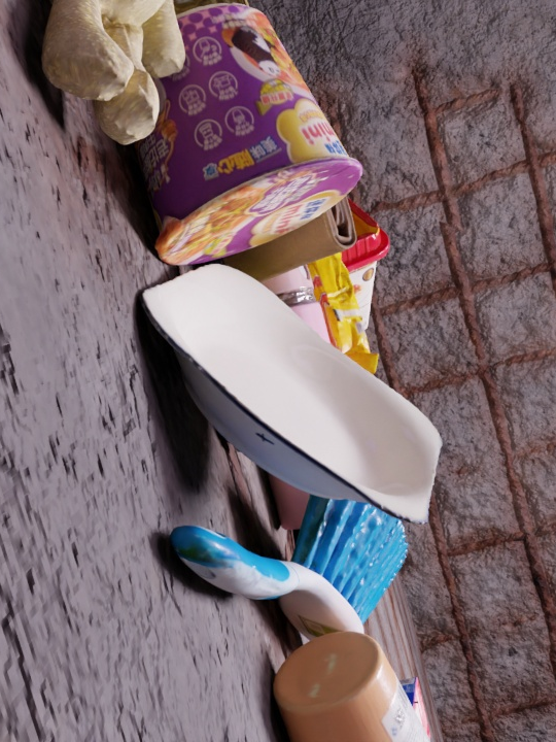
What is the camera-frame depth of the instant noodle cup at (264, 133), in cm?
48.0
